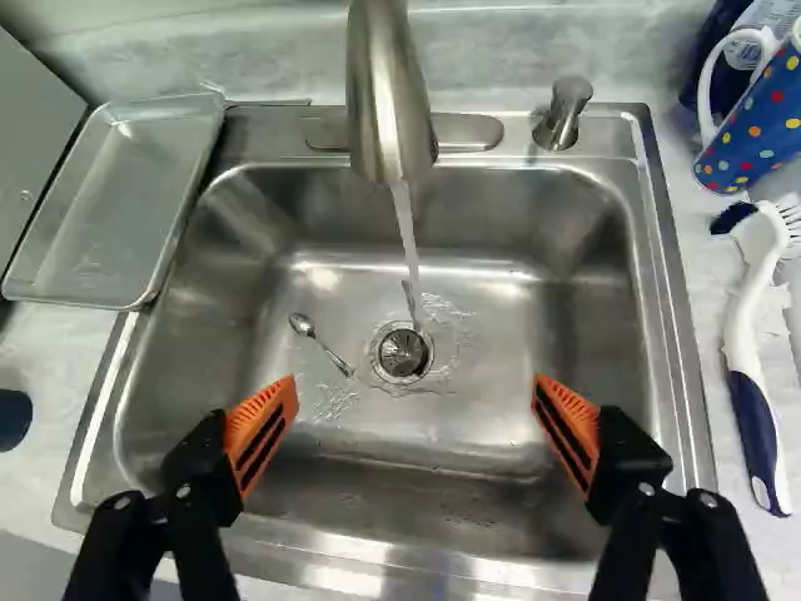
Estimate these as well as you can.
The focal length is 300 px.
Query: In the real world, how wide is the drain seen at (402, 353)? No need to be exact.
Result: 4 in
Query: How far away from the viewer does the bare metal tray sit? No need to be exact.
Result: 15 in
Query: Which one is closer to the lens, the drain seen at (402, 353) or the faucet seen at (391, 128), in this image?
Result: the faucet
